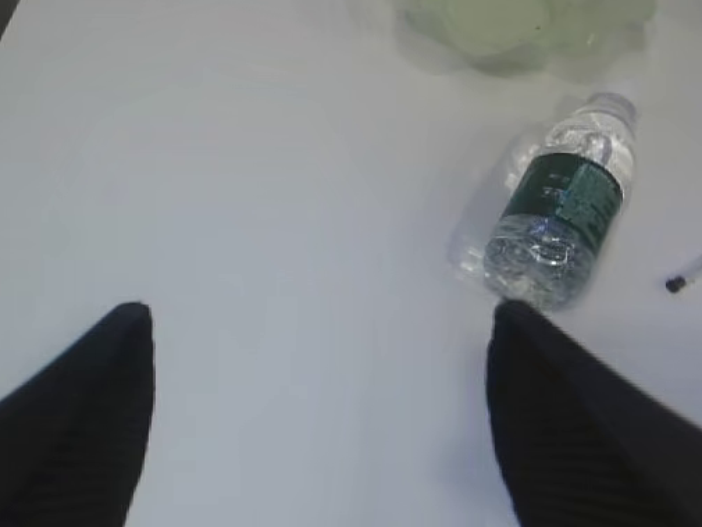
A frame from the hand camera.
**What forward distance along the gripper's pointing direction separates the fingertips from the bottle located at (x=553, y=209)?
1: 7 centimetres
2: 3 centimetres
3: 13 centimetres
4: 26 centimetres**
4: 26 centimetres

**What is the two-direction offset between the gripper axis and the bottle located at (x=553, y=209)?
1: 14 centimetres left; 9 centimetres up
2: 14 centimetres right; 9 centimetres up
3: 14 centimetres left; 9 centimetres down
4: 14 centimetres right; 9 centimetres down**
4: 14 centimetres right; 9 centimetres down

